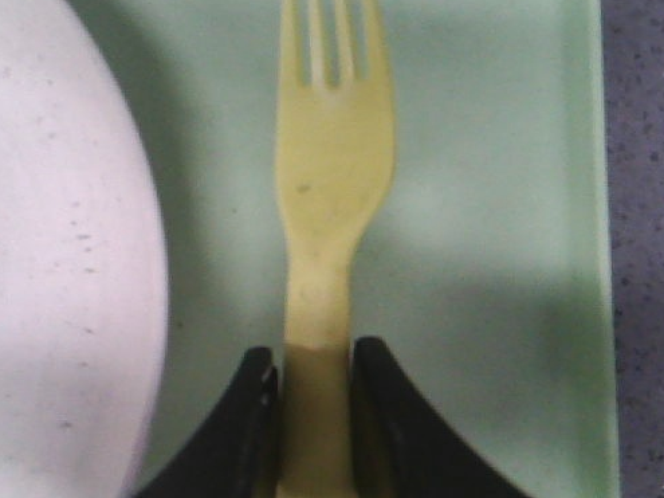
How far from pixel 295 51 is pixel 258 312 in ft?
0.21

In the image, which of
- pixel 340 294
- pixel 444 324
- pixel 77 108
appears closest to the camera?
pixel 340 294

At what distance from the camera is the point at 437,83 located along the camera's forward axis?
0.17 meters

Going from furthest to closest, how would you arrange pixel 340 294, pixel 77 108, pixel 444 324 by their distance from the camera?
1. pixel 444 324
2. pixel 77 108
3. pixel 340 294

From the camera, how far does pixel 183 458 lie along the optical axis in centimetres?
8.0

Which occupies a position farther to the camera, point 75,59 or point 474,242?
point 474,242

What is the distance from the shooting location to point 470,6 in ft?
0.57

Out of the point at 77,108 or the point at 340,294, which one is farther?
the point at 77,108

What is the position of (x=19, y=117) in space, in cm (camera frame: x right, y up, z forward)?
(-7.1, 3.0, 14.8)

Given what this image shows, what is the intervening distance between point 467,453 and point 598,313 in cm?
10.3

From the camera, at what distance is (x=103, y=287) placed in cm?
14.6

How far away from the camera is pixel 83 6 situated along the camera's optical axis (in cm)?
15.5

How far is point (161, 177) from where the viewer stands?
15.8 centimetres

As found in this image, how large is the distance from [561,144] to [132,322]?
4.64 inches

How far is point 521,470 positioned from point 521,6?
0.12 metres

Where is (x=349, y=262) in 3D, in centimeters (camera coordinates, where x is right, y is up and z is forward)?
(0.3, -0.2, 12.3)

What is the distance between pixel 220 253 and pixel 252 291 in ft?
0.04

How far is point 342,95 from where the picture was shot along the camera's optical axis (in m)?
0.13

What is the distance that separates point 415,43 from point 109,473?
0.12 m

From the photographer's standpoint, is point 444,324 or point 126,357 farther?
point 444,324

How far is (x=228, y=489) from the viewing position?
0.239 ft

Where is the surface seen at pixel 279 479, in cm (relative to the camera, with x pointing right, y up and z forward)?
(-0.8, -3.6, 10.5)

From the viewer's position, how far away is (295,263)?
123mm
